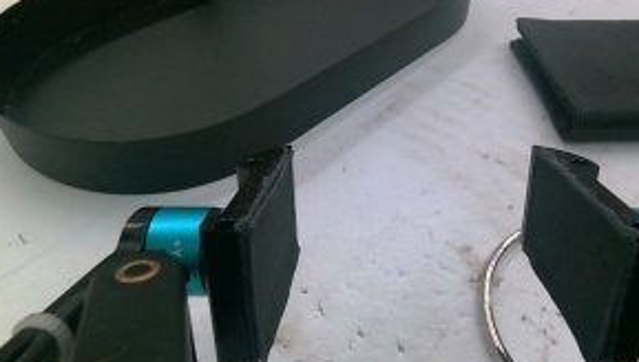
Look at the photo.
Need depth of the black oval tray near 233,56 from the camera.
10.9 in.
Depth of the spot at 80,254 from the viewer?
7.4 in.
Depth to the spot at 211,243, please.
3.0 in.
